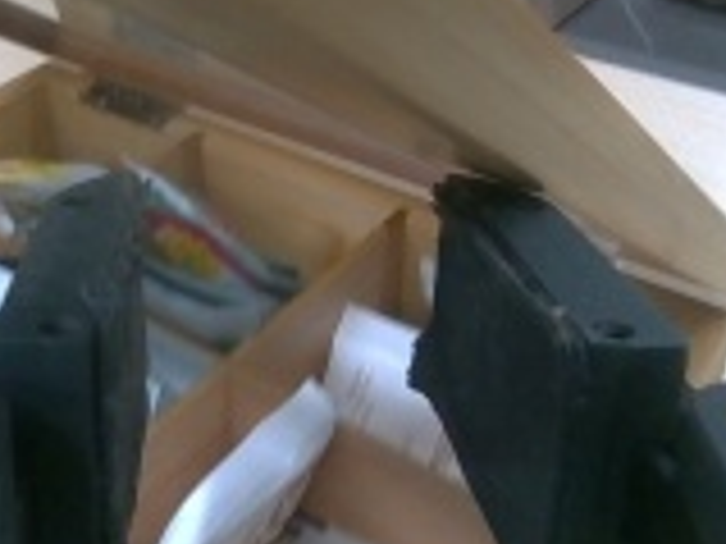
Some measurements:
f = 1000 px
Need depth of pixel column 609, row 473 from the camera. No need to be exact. 0.08 m
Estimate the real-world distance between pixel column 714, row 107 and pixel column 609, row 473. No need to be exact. 0.40 m
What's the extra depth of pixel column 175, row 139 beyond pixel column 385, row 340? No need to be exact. 0.05 m
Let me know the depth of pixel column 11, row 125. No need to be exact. 0.31 m
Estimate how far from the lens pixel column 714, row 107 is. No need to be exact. 0.45 m
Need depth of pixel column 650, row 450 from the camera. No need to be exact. 0.08 m
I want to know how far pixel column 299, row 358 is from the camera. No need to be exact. 0.24 m
